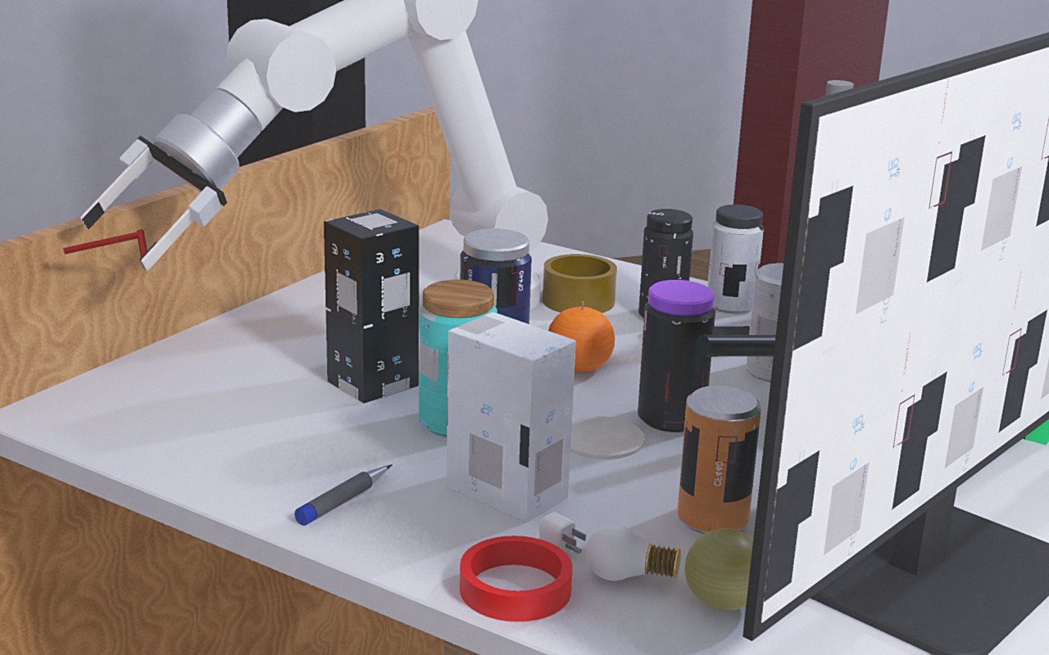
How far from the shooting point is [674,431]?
1.449 meters

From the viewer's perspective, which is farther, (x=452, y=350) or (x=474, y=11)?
(x=474, y=11)

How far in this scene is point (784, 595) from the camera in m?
0.982

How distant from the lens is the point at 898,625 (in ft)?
3.685

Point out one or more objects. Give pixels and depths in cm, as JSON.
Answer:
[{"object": "box", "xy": [372, 304], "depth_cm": 145.3}, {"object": "coaster", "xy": [605, 437], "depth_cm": 142.5}]

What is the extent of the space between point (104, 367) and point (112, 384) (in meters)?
0.049

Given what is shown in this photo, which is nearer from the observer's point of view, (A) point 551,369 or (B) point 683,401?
(A) point 551,369

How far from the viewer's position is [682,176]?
4.603 meters

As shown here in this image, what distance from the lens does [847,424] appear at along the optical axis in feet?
3.215

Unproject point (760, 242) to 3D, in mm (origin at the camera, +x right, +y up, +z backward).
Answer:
(293, 105, -1737)

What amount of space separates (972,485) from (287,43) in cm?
82.1

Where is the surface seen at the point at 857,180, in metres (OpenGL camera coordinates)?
(0.211, 0.093, -0.888)

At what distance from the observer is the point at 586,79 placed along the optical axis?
4.354 m

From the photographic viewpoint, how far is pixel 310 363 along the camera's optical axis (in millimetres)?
1579

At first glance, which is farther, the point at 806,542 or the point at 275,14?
the point at 275,14

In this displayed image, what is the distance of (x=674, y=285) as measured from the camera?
1436mm

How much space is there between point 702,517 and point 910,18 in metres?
3.804

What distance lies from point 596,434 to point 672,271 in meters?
0.328
